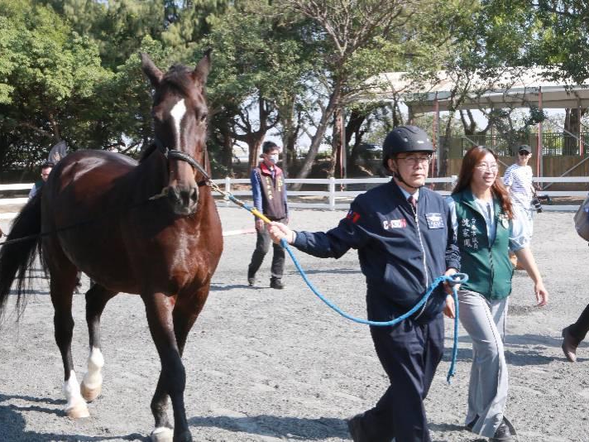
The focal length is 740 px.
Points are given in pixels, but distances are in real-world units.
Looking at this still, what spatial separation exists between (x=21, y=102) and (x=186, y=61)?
8.29m

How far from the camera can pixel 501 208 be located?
462 centimetres

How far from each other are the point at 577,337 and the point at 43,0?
120ft

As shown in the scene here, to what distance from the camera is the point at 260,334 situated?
7030 mm

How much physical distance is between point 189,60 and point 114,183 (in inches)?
1055

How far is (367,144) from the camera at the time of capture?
37285 mm

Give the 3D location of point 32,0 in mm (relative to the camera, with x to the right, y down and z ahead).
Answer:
(-13185, -11103, 37604)

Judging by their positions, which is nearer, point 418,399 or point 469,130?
point 418,399

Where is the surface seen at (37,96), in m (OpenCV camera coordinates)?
(-11.32, -5.49, 32.90)

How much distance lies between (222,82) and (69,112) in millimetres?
9809

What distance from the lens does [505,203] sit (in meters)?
4.63

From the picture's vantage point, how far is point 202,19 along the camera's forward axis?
3469cm

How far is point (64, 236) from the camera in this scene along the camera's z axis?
5357 mm

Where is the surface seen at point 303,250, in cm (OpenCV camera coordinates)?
(4, 15, 369)

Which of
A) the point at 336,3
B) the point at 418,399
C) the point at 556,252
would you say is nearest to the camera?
the point at 418,399

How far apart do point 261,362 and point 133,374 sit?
1007 mm

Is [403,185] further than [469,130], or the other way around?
[469,130]

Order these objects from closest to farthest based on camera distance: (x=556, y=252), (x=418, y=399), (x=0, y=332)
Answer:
(x=418, y=399) < (x=0, y=332) < (x=556, y=252)

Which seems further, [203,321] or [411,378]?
[203,321]

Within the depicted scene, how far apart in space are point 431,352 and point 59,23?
35614 mm

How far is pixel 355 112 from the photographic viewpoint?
34.4 m

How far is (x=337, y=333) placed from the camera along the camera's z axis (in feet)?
23.0

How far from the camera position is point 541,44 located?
86.1ft
